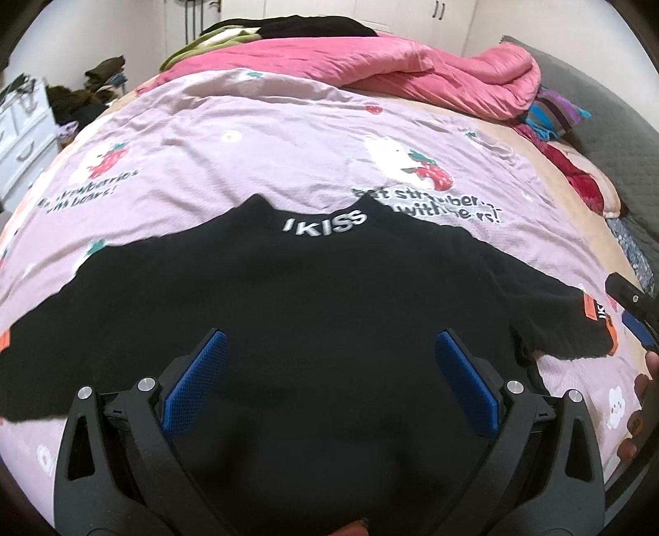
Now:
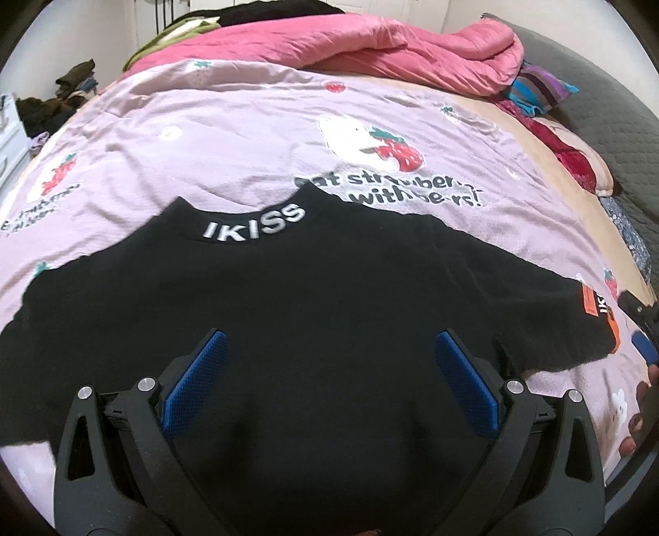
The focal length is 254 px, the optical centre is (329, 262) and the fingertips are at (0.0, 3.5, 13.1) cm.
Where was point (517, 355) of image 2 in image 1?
[528, 338]
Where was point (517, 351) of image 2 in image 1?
[528, 335]
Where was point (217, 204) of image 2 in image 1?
[287, 204]
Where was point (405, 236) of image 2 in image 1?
[442, 242]
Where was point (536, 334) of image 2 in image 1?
[544, 327]
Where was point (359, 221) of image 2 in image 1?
[408, 228]
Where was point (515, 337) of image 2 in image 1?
[527, 325]
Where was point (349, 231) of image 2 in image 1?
[401, 235]
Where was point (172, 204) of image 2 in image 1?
[249, 200]
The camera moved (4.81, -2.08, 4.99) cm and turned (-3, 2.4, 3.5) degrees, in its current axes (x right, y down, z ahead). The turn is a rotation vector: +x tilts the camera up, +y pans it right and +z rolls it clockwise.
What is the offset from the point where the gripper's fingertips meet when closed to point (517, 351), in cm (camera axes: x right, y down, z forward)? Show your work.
Same point in image 1: (528, 335)
Lens distortion: significant, but it mostly cancels in the depth
Without the rotation = (528, 335) rotated by (3, -2.4, -3.5) degrees = (513, 307)
Parallax in y = 307 - 351 = -44 px
Pixels from centre = 307 - 262 = 45 px
Depth = (focal length × move down - pixels from centre × move ahead) / parallax = (254 × (-2.08) - 45 × 4.99) / (-44) = (-528.32 - 224.55) / (-44) = -752.87 / (-44) = 17.1 cm
Right of the camera ≈ 16.9 cm
Down from the camera ≈ 8.0 cm
Offset = (right, down, depth) - fingertips = (16.9, 8.0, 17.1) - (0.0, 3.5, 13.1) = (16.9, 4.5, 4.0) cm
Between the fingers? no
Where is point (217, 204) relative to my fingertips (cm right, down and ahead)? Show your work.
Same point in image 1: (287, 204)
Lens distortion: too large to triangulate
Depth ≈ 23.1 cm
Right of the camera ≈ -11.1 cm
Down from the camera ≈ -5.8 cm
Offset = (right, down, depth) - fingertips = (-11.1, -5.8, 23.1) - (0.0, 3.5, 13.1) = (-11.1, -9.3, 10.0) cm
Between the fingers? no
